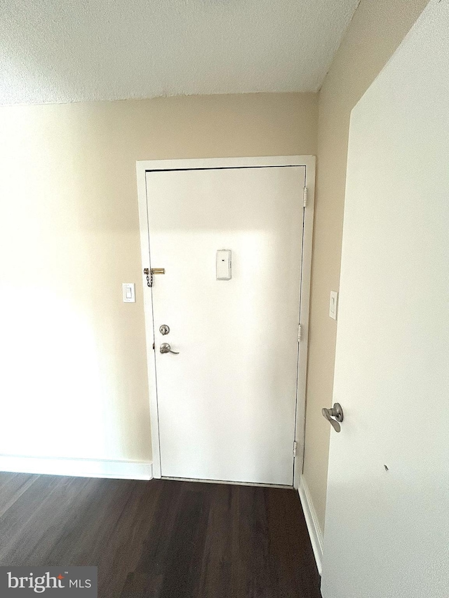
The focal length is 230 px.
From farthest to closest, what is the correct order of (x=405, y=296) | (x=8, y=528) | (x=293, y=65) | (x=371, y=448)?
(x=8, y=528)
(x=293, y=65)
(x=371, y=448)
(x=405, y=296)

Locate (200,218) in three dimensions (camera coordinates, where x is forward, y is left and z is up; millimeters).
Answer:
(1288, 138, 460)

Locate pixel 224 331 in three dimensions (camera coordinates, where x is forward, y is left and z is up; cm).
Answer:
(137, 0, -20)

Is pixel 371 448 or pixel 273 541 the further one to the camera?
pixel 273 541

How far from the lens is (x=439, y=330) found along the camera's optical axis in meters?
0.42

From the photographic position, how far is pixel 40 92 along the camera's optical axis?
1.21 metres

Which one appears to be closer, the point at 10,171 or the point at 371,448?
the point at 371,448

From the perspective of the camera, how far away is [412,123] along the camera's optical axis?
1.54 ft

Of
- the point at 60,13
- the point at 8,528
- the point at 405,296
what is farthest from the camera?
the point at 8,528

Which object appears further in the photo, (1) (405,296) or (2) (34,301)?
(2) (34,301)

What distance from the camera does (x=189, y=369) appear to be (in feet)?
4.66

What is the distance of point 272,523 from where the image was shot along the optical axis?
126 centimetres

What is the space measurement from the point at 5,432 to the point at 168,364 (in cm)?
133

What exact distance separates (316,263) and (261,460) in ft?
4.25

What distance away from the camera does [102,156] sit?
51.2 inches

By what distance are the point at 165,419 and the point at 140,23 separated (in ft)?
6.43

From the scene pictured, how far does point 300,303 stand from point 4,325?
6.26 ft

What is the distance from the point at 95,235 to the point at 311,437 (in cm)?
174

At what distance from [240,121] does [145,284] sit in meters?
1.05

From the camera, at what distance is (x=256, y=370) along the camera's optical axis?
1.38 meters

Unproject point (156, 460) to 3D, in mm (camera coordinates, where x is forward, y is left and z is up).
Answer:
(1533, 465, -1101)

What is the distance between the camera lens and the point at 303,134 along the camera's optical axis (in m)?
1.21

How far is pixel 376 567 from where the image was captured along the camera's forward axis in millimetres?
596
